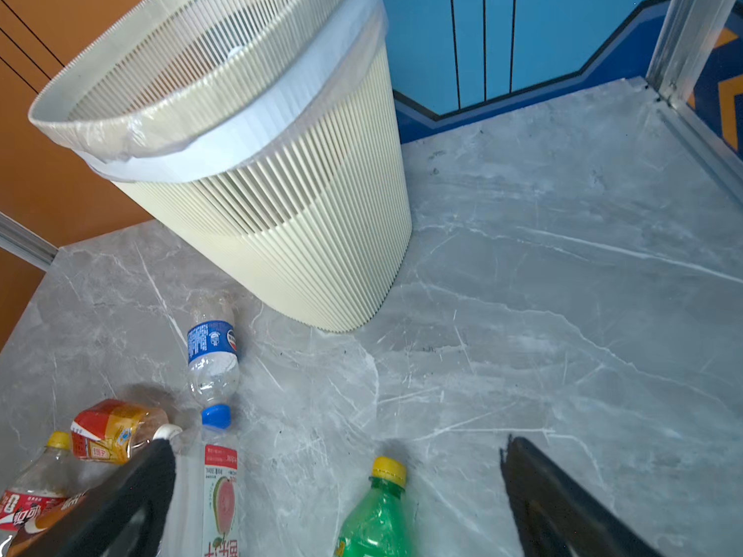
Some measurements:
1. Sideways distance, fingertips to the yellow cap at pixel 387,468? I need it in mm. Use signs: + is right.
44
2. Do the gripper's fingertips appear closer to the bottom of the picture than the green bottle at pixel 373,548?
no
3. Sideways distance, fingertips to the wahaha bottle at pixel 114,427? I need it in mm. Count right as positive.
-249
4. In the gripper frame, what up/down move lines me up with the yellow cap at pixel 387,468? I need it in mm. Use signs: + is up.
-190
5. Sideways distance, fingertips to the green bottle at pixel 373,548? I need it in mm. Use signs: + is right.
28
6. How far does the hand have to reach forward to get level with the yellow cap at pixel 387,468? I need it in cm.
12.1
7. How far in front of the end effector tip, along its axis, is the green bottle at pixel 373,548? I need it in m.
0.070
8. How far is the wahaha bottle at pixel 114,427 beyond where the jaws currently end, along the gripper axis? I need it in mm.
200
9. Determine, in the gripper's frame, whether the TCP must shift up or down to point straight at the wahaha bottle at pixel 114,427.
down
